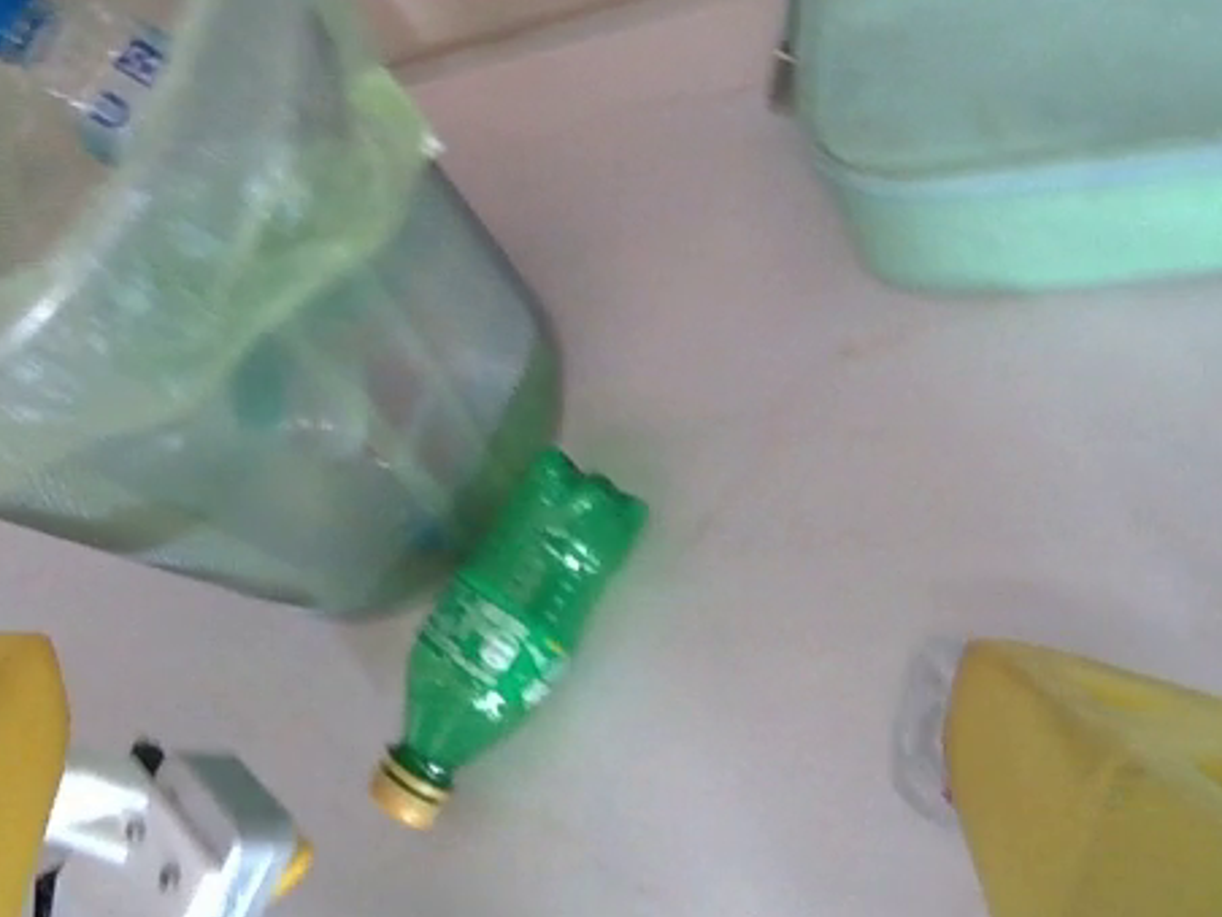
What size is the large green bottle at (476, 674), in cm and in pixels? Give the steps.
Physical span ≈ 16.0 cm
Endpoints: (389, 814), (600, 477)
Span in the image = √((600 − 389)² + (814 − 477)²) = 398 px
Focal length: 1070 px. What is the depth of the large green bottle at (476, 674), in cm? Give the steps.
Distance from the camera = focal length × physical span ÷ span in the image = 1070 × 16.0 ÷ 398 = 43.0 cm
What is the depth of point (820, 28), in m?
0.45
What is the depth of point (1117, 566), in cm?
37.6
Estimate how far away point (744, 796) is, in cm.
40.0
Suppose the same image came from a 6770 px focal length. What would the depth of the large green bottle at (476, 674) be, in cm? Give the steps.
Distance from the camera = focal length × physical span ÷ span in the image = 6770 × 16.0 ÷ 398 = 272.2 cm
